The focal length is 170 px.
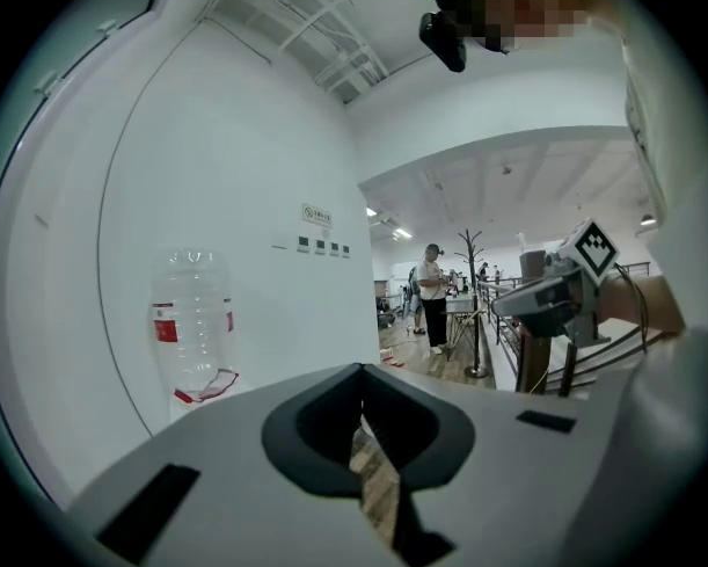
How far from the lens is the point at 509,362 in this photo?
1.464 m

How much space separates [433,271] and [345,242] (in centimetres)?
199.1

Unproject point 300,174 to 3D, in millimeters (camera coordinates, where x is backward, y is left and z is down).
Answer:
(-1023, 355, -723)

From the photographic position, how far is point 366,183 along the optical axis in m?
1.590

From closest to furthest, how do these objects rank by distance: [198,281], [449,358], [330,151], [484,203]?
[198,281] < [330,151] < [449,358] < [484,203]

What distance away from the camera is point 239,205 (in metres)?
0.704

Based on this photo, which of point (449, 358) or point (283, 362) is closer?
point (283, 362)

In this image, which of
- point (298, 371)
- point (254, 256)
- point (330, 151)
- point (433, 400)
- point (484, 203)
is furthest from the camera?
point (484, 203)

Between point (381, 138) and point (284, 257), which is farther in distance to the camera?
point (381, 138)

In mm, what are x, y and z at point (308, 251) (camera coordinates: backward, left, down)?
(-1045, 278, -199)

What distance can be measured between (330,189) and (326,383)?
1424 mm

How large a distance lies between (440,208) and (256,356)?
17.822ft

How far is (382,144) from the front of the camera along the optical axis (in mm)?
1437

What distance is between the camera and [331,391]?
0.079 m

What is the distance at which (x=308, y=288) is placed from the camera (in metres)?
1.021

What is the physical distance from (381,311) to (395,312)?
1.668 feet

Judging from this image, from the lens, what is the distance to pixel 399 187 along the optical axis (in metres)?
3.733

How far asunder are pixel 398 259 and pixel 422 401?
19.051 ft

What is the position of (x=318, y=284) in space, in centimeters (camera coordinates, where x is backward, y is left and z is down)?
(-108.3, 22.5, 0.8)

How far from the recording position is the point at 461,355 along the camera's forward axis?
237.3 centimetres

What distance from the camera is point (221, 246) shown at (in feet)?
2.103

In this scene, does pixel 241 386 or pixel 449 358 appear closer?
pixel 241 386

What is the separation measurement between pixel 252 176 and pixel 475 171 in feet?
14.055
